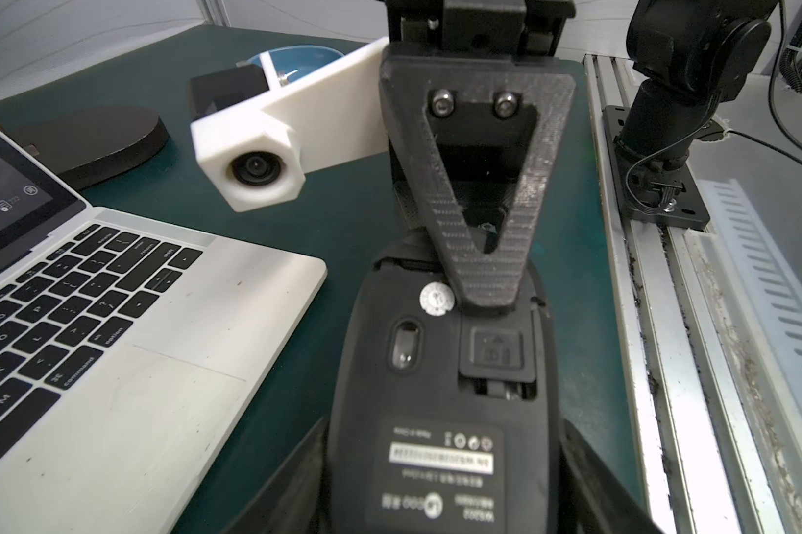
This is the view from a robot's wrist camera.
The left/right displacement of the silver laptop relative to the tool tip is 18.3 centimetres to the left.
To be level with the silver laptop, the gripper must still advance 9.8 centimetres.
